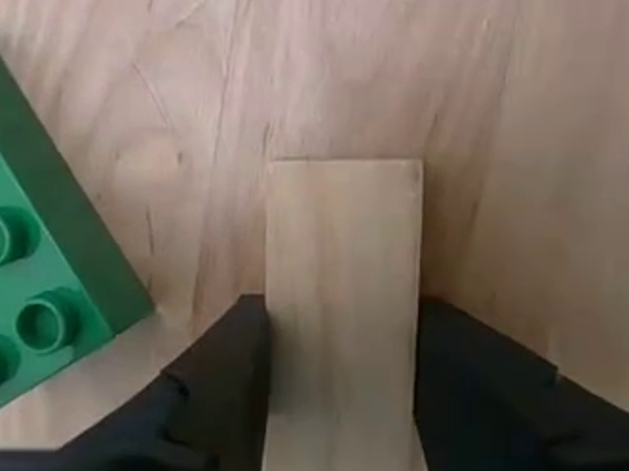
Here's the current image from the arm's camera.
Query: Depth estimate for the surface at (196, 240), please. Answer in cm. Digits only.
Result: 10.6
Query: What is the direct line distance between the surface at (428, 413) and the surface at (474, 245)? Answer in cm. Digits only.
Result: 2.8
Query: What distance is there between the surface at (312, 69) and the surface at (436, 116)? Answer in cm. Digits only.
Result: 2.1
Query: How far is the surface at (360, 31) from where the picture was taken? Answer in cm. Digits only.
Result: 9.8
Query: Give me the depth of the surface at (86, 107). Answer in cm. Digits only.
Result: 10.5
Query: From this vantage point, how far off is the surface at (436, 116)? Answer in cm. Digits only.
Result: 9.8
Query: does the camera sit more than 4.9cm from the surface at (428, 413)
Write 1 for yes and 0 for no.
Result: 1
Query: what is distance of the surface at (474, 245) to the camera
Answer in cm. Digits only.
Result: 10.1
